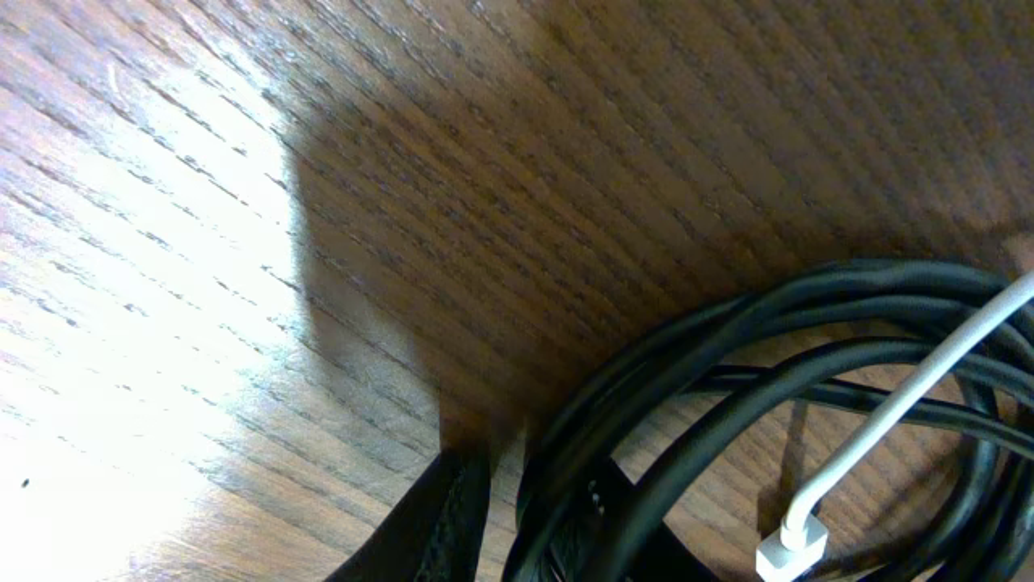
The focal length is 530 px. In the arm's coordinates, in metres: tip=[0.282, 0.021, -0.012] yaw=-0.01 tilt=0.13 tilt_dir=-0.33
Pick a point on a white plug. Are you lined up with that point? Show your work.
White plug: at (792, 550)
Spot straight below the gripper: (516, 477)
Offset right in the image ≈ 0.052 m
Offset up in the image ≈ -0.014 m
Image right, in the arm's axes = (cos(yaw), sin(yaw)) = (cos(-0.01), sin(-0.01)) = (1.000, -0.010)
Image up, in the arm's axes = (-sin(yaw), cos(yaw)) = (0.010, 1.000)
Move = offset right × image right + offset up × image up = 0.052 × (1.000, -0.010) + (-0.014) × (0.010, 1.000) = (0.052, -0.015) m
New position = tip + move = (0.282, 0.021) + (0.052, -0.015) = (0.334, 0.006) m
Distance to move = √(0.052² + (-0.015)²) = 0.054 m
Lined up (within 0.02 m)? 0.054 ≥ 0.02, so no
